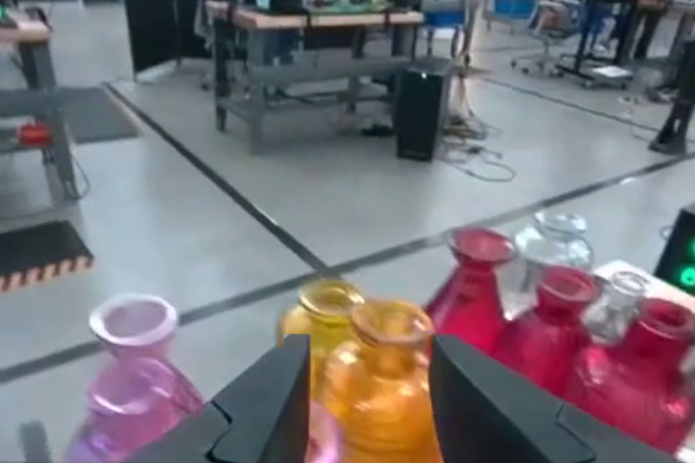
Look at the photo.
Which direction should a lid resting on the red vase at (628, 388) be shifted in the image to cover the yellow vase at (378, 403) instead, left or right?
A. left B. right
A.
Sliding the pink vase at (143, 395) toward the yellow vase at (378, 403)? Push it left or right, as the camera sees it?
A. left B. right
B.
If you cut the photo vertically between the red vase at (628, 388) and the pink vase at (143, 395), would the pink vase at (143, 395) be on the left-hand piece?
A. no B. yes
B.
